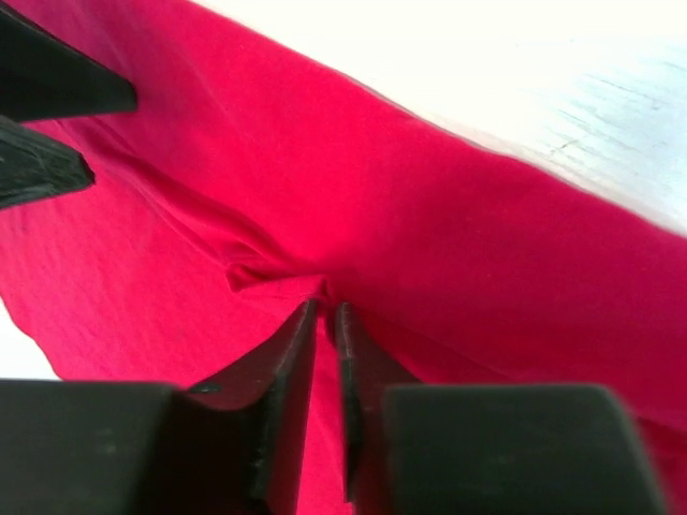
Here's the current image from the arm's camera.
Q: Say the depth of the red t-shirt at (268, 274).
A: 18.3 centimeters
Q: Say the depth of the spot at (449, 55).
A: 12.7 centimeters
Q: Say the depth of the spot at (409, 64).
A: 13.4 centimeters
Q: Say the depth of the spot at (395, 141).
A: 13.9 centimeters
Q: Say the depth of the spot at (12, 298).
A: 38.8 centimeters
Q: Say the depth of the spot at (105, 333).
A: 29.9 centimeters
